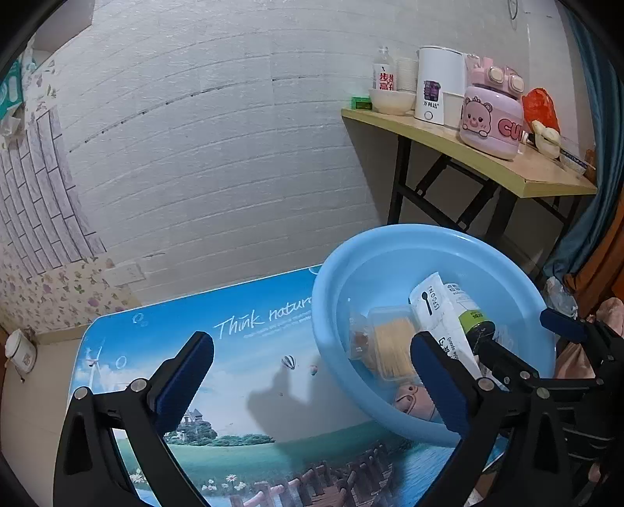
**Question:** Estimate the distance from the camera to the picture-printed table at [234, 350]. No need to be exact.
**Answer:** 26 cm

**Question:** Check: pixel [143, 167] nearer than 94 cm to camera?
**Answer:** yes

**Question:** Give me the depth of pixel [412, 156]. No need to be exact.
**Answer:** 68 cm

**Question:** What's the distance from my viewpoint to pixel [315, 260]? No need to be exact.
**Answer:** 97 cm

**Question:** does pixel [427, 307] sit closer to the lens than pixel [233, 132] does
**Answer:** yes

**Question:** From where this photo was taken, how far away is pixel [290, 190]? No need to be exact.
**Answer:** 75 cm

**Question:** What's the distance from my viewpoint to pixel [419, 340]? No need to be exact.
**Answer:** 10 cm

